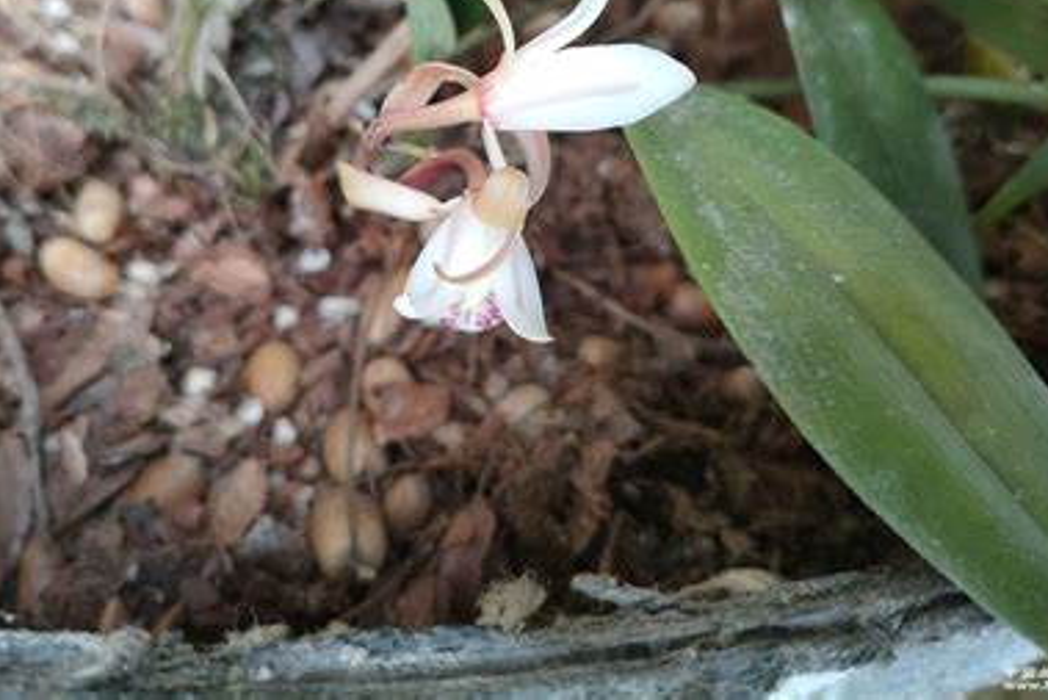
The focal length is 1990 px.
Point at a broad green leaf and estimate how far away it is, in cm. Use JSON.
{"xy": [869, 92], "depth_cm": 29.2}
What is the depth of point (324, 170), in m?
0.320
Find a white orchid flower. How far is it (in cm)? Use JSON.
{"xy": [540, 73], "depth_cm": 23.1}
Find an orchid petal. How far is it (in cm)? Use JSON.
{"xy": [584, 89], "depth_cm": 22.9}
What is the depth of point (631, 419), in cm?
30.4
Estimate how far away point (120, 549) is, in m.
0.285
